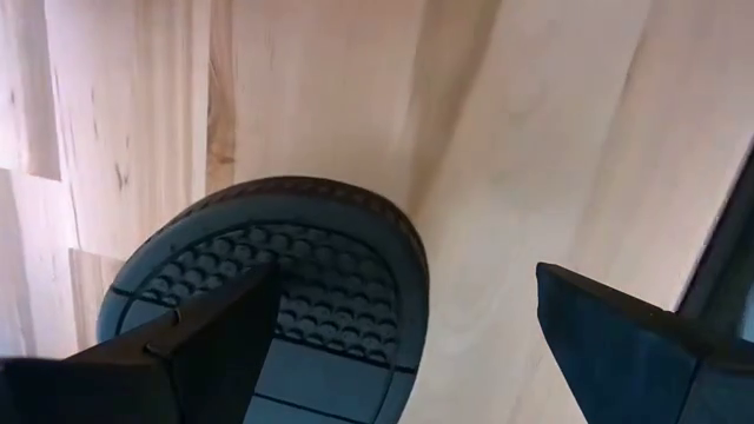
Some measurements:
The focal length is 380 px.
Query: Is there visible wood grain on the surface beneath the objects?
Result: Yes, wood grain is visible on the surface.
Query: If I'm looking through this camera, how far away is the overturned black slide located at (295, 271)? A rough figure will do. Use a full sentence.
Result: The overturned black slide located at (295, 271) appears at a camera distance of 108 mm.
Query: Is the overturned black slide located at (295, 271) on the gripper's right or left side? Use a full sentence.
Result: The side of the gripper that the overturned black slide located at (295, 271) is on is the left.
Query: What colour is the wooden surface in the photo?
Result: The wooden surface is light beige-brown.
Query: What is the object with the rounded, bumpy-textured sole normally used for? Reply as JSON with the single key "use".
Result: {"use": "wearing on the foot"}
